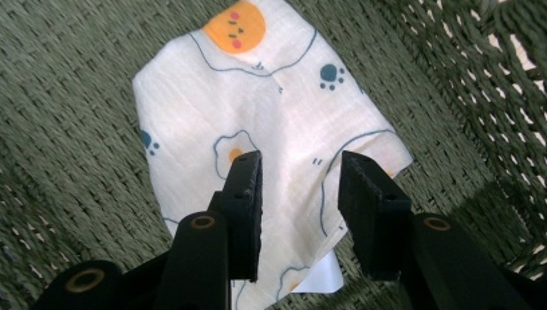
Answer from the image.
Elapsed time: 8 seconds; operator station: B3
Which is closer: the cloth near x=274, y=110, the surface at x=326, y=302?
The cloth near x=274, y=110, it seems.
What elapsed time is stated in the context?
8 seconds
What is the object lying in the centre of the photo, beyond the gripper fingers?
A patterned piece of cloth
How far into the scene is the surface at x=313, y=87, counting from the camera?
About 0.174 meters.
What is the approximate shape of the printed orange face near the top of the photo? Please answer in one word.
Round
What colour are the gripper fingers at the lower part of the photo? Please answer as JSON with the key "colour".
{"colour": "black"}
